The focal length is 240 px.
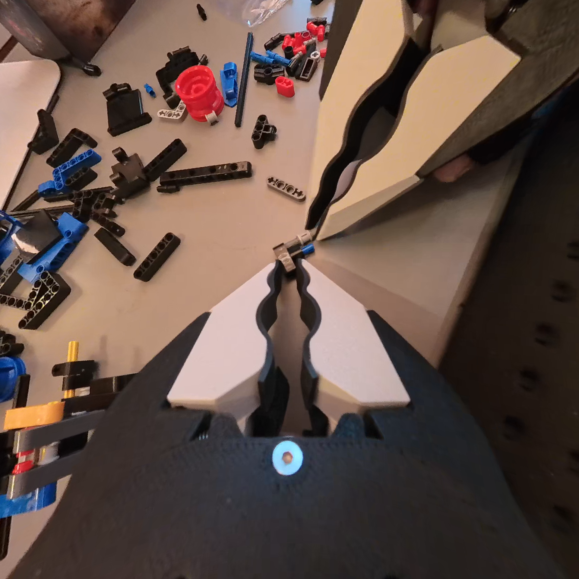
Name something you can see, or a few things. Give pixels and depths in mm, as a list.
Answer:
- small black connector (286, 254): 153 mm
- long black beam (205, 176): 176 mm
- thin grey liftarm (286, 189): 166 mm
- red wheel hub (199, 92): 189 mm
- grey pin (301, 239): 155 mm
- part-built assembly (47, 416): 108 mm

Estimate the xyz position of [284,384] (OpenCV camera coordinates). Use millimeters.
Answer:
(-3, 55, 140)

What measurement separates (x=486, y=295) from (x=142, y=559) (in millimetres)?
154

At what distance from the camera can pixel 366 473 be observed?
1.84 inches

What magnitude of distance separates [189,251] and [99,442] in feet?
0.440

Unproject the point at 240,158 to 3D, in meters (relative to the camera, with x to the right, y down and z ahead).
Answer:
(-0.037, -0.099, 0.184)

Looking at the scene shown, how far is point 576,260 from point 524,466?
0.095 m

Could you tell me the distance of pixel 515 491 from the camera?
0.097 metres

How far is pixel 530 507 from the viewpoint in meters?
0.095

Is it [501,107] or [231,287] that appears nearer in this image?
[501,107]

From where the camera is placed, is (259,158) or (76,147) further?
(76,147)

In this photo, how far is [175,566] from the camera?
37 mm

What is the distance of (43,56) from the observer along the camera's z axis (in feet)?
0.791

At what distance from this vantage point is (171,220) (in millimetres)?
180

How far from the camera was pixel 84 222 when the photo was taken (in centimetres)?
19.1

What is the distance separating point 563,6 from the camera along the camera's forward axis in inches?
2.66

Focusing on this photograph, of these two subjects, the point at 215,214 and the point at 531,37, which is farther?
the point at 215,214

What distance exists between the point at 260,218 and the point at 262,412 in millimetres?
123
